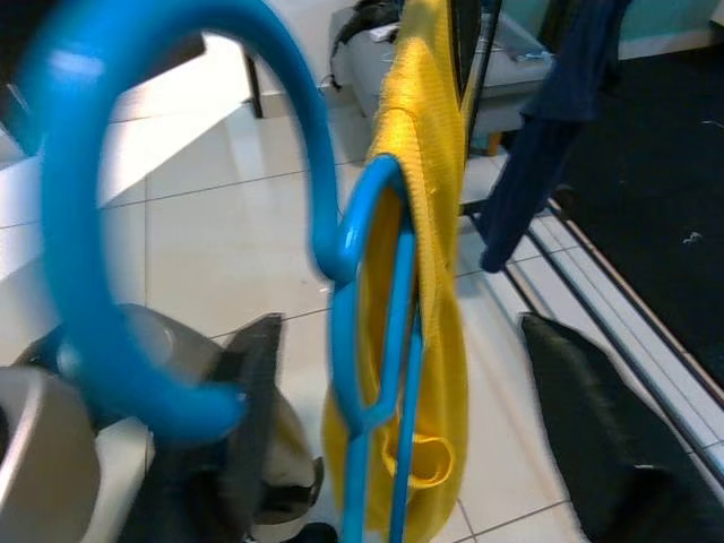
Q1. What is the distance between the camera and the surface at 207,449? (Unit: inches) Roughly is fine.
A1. The camera is 3in from the surface at 207,449.

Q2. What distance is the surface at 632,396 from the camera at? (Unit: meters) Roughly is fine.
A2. Depth: 0.08m.

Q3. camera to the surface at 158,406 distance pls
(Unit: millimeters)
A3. Close to 62mm.

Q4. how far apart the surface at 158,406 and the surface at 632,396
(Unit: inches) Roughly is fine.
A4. Approximately 3in.

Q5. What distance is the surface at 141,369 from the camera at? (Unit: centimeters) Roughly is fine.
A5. About 6cm from the camera.

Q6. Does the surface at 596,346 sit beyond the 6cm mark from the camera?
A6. yes

